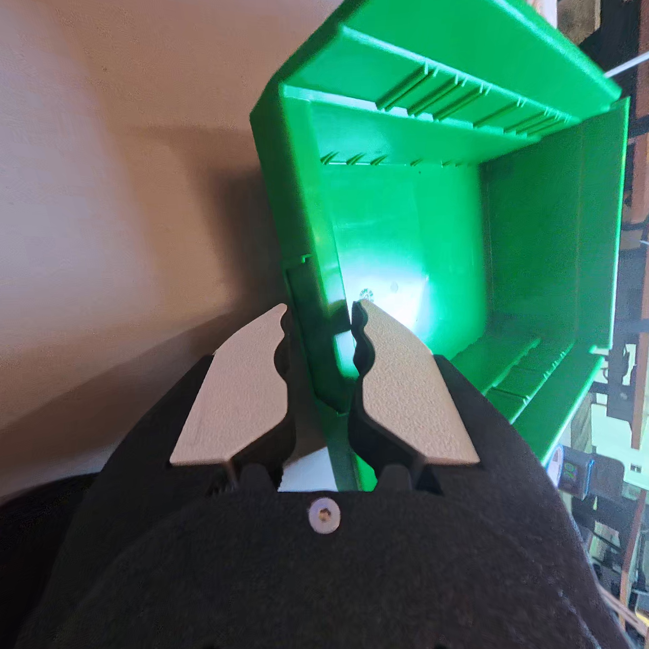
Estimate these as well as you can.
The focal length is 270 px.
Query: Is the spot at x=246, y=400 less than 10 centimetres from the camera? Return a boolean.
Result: true
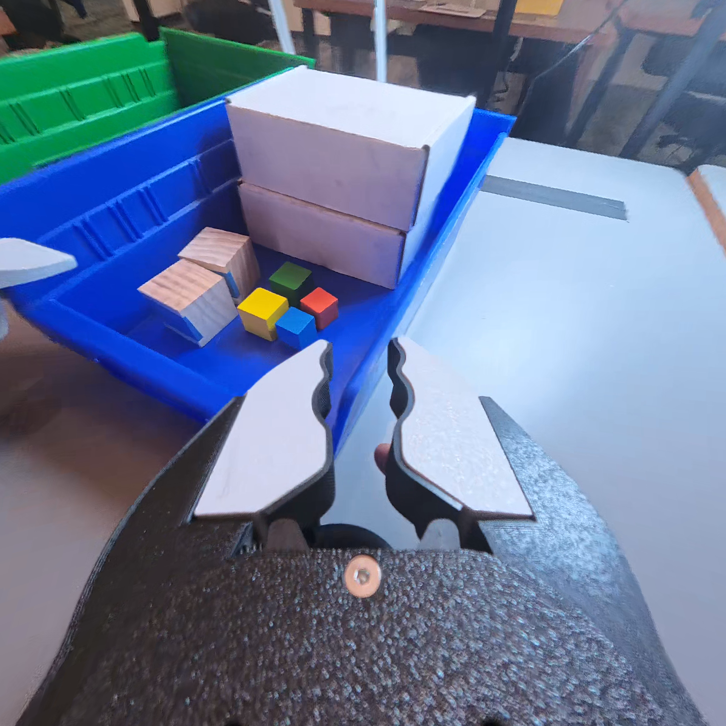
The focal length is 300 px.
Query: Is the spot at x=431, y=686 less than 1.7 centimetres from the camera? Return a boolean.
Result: false
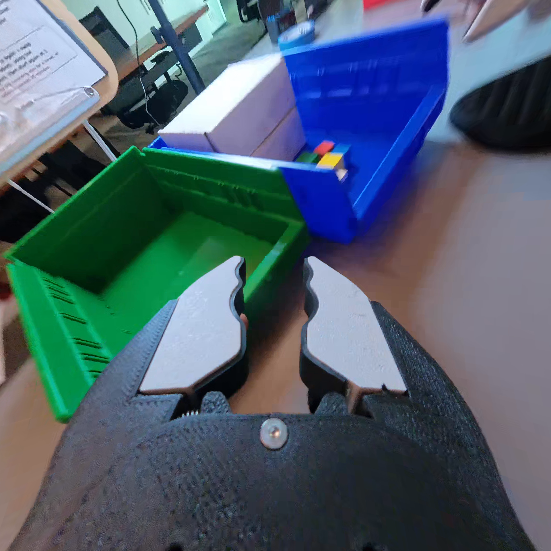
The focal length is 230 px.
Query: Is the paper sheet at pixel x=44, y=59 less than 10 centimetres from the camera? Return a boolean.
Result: false
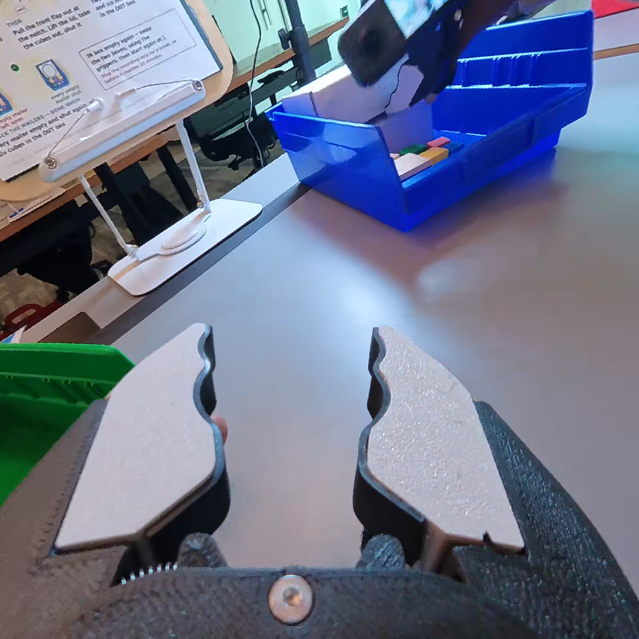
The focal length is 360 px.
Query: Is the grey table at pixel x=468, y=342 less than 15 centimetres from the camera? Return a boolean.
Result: false
